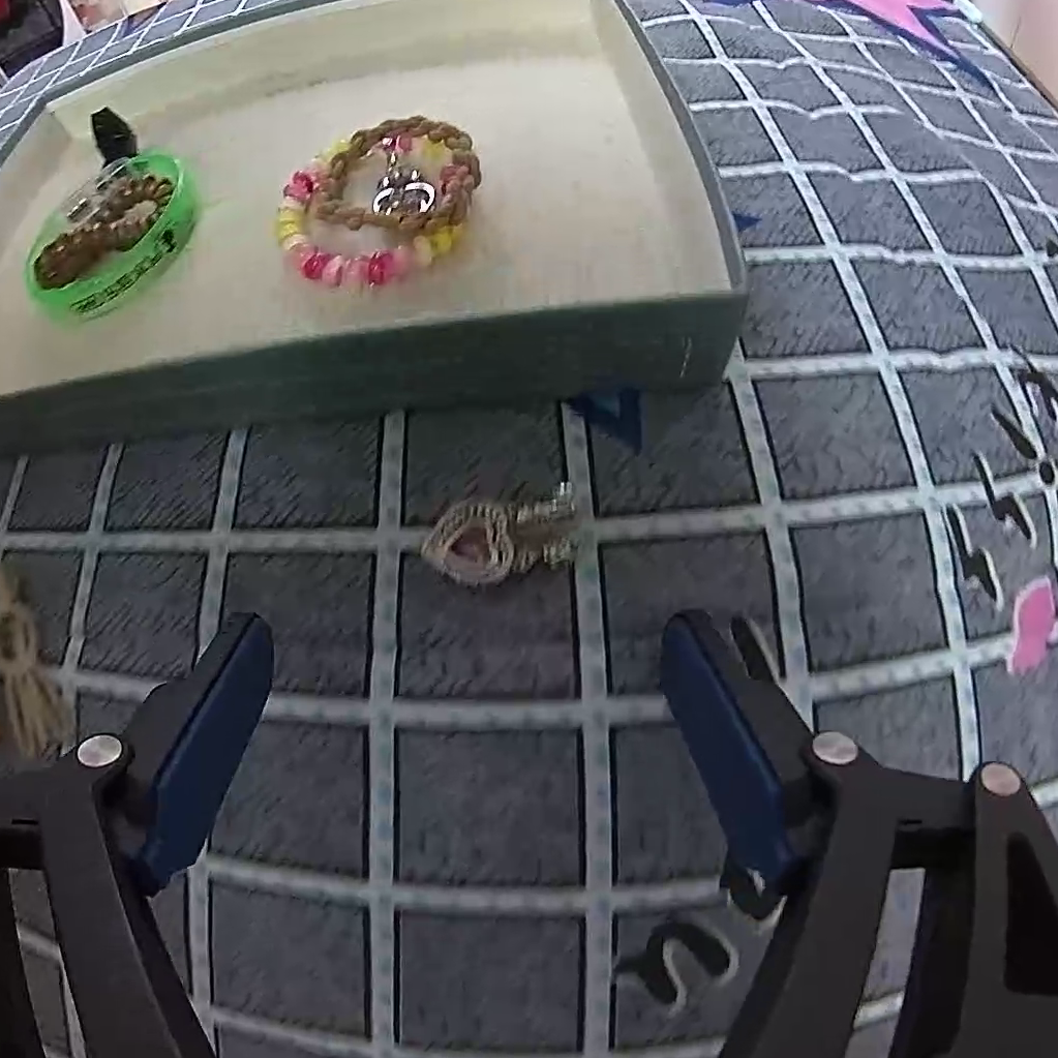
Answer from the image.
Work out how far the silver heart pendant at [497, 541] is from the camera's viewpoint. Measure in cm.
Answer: 13.4 centimeters.
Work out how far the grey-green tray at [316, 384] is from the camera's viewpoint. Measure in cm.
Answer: 14.0 centimeters.
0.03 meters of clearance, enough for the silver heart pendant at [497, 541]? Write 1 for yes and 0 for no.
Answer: 1
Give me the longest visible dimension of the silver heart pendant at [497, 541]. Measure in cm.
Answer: 3.5 centimeters.
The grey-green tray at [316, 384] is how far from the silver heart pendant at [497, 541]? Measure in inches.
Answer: 2.1 inches.
